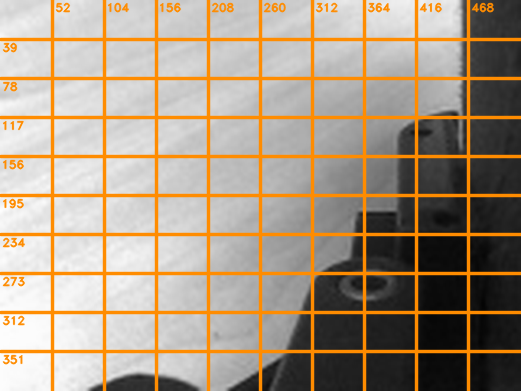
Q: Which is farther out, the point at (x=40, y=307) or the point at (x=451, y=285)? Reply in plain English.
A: In this photo, of the point at (x=40, y=307) and the point at (x=451, y=285), the more distant one is the point at (x=40, y=307).
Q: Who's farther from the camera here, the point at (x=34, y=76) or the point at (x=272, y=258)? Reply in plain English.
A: Looking at the point at (x=34, y=76) and the point at (x=272, y=258), the one further back is the point at (x=34, y=76).
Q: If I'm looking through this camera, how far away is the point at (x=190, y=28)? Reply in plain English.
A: The photo places the point at (x=190, y=28) at a depth of 9.7 inches.
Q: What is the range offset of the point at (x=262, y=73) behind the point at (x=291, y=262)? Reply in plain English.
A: The point at (x=262, y=73) is farther from the camera than the point at (x=291, y=262) by 1.3 inches.
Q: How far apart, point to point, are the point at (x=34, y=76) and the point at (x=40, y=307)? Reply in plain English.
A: The distance separating the point at (x=34, y=76) and the point at (x=40, y=307) is roughly 3.1 inches.
